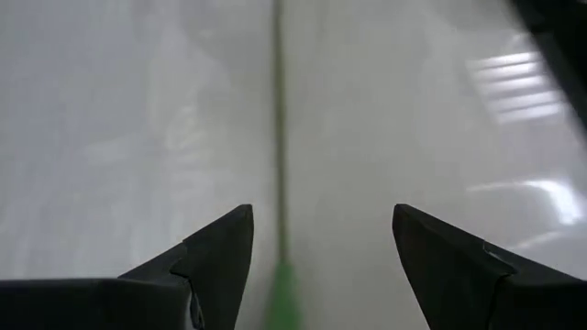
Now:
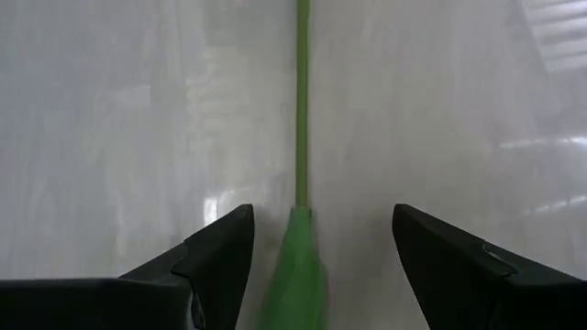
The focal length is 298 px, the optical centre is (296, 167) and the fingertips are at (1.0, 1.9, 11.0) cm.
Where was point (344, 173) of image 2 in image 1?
[323, 225]
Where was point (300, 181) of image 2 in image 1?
[281, 237]
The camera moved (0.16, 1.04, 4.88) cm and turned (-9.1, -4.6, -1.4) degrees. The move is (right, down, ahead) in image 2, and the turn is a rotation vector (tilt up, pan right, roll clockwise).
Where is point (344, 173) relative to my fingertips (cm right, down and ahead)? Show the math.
Same point in image 1: (323, 225)
Lens distortion: small
With the camera's turn undone = (323, 225) rotated by (9.1, 4.6, 1.4) degrees = (346, 178)
Shift in y = 178 − 173 = 5 px, too small to triangulate
Depth ≈ 11.8 cm
Right of the camera = (x − centre x) × depth / focal length = (344 − 296) × 11.8 / 298 = 1.9 cm
Down from the camera = (y − centre y) × depth / focal length = (173 − 167) × 11.8 / 298 = 0.2 cm
Offset = (right, down, depth) − fingertips = (1.9, 0.2, 11.8) − (1.0, 1.9, 11.0) = (0.9, -1.7, 0.8) cm
If I closed now, would that point be between the fingertips? maybe
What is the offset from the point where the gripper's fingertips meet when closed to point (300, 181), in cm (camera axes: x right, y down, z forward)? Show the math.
Same point in image 1: (281, 237)
Lens distortion: small
With the camera's turn undone = (281, 237) rotated by (9.1, 4.6, 1.4) degrees = (304, 188)
Shift in y = 188 − 181 = 7 px, too small to triangulate
Depth ≈ 11.8 cm
Right of the camera = (x − centre x) × depth / focal length = (300 − 296) × 11.8 / 298 = 0.2 cm
Down from the camera = (y − centre y) × depth / focal length = (181 − 167) × 11.8 / 298 = 0.6 cm
Offset = (right, down, depth) − fingertips = (0.2, 0.6, 11.8) − (1.0, 1.9, 11.0) = (-0.8, -1.3, 0.8) cm
If I closed now, would that point be between the fingertips? maybe
